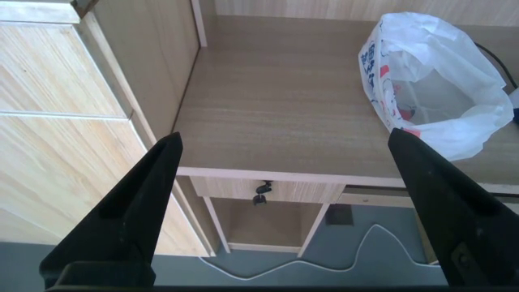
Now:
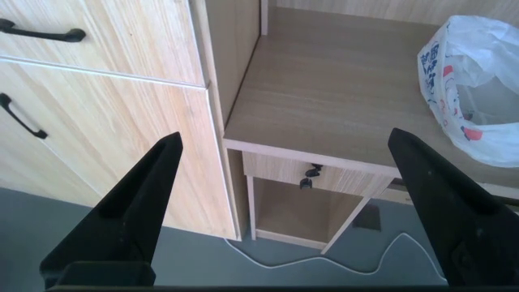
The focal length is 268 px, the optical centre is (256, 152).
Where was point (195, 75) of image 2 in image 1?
[112, 107]
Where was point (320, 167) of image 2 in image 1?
[270, 182]
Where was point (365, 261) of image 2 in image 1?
[341, 258]
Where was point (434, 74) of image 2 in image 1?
[373, 74]
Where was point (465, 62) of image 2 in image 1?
[404, 57]
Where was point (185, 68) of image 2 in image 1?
[99, 101]
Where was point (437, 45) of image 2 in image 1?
[373, 44]
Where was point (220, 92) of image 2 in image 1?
[148, 119]
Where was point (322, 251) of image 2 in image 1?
[298, 255]
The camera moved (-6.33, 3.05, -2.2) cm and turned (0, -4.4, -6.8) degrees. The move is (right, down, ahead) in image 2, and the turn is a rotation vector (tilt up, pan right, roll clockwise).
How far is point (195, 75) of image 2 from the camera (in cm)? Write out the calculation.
In image 1: (112, 107)
Lens distortion: small
Corrected for the turn = (112, 107) rotated by (0, 4.4, 6.8) degrees = (143, 94)
Parallax in x = 143 − 195 = -52 px
Pixels from centre = 143 − 256 = -113 px
Depth = (focal length × move right − pixels from centre × move ahead) ÷ parallax = (268 × (-6.33) − (-113) × (-2.2)) ÷ (-52) = (-1696.44 − 248.6) ÷ (-52) = -1945.04 ÷ (-52) = 37.4 cm
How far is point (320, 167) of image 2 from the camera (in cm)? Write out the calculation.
In image 1: (270, 182)
Lens distortion: small
Corrected for the turn = (270, 182) rotated by (0, 4.4, 6.8) degrees = (287, 185)
Parallax in x = 287 − 320 = -33 px
Pixels from centre = 287 − 256 = 31 px
Depth = (focal length × move right − pixels from centre × move ahead) ÷ parallax = (268 × (-6.33) − 31 × (-2.2)) ÷ (-33) = (-1696.44 − (-68.2)) ÷ (-33) = -1628.24 ÷ (-33) = 49.3 cm
